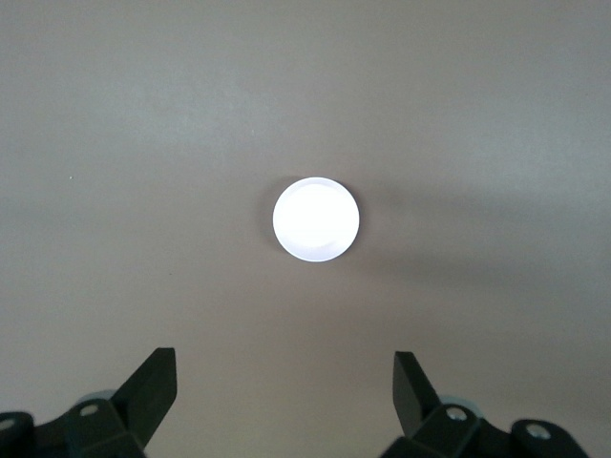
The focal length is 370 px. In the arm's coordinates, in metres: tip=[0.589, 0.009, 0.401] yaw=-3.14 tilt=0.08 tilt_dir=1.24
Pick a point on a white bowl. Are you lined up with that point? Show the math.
White bowl: at (315, 218)
Where the gripper would land: (309, 230)
Gap right in the picture ≈ 0.010 m
Gap up in the picture ≈ 0.017 m
Picture right, in the arm's axes = (cos(yaw), sin(yaw)) = (cos(-3.14), sin(-3.14)) = (-1.000, -0.002)
Picture up, in the arm's axes = (-sin(yaw), cos(yaw)) = (0.002, -1.000)
Move = gap right × picture right + gap up × picture up = 0.010 × (-1.000, -0.002) + 0.017 × (0.002, -1.000) = (-0.010, -0.017) m
Goal = tip + move = (0.589, 0.009) + (-0.010, -0.017) = (0.579, -0.008) m
Length of the move = √((-0.010)² + (-0.017)²) = 0.01972 m
Lined up (within 0.02 m)? 0.01972 < 0.02, so yes
